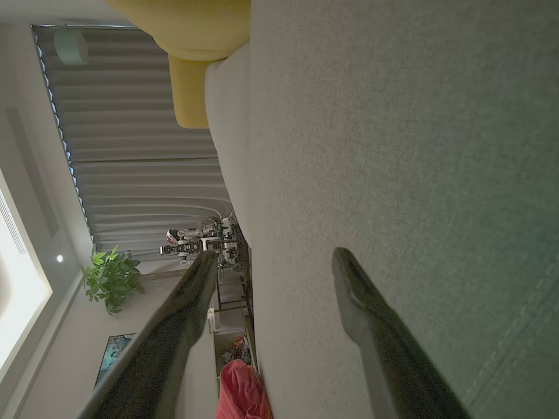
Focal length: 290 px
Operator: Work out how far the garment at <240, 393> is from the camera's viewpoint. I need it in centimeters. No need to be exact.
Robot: 49
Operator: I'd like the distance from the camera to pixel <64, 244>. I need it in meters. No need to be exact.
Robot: 3.75
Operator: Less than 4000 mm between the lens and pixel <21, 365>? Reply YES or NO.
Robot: YES
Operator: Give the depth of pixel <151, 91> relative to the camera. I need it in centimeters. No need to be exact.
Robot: 336
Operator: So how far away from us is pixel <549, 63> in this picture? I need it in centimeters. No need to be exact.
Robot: 10
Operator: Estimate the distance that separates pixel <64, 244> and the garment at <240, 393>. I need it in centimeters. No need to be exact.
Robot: 432
